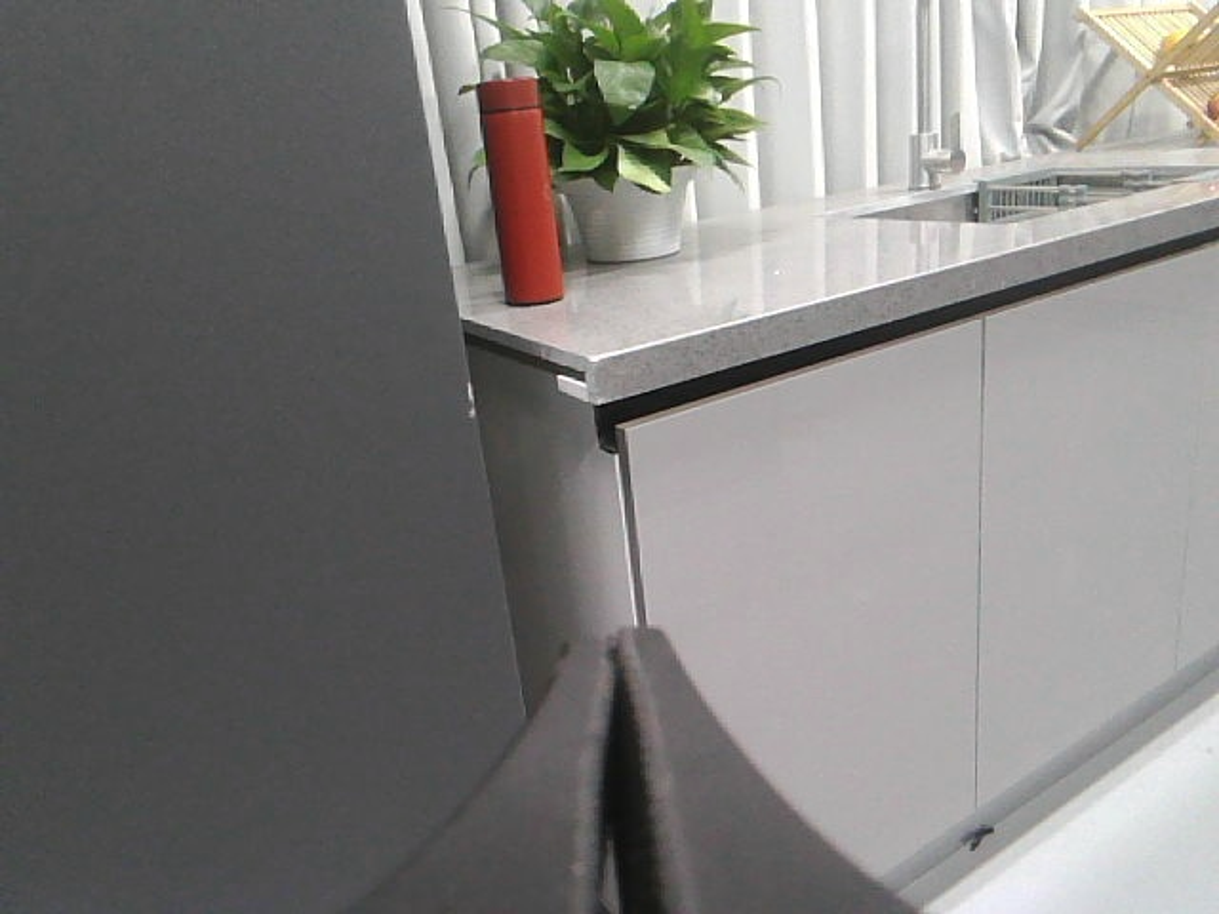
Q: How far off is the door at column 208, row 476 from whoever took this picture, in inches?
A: 22.2 in
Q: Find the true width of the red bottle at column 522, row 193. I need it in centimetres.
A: 6.3 cm
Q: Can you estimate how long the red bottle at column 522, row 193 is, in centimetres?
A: 23.2 cm
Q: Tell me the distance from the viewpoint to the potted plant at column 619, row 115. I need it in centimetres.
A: 109.3 cm
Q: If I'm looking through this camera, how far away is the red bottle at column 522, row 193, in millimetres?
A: 992 mm
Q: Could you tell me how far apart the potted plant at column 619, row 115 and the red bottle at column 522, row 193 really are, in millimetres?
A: 186 mm
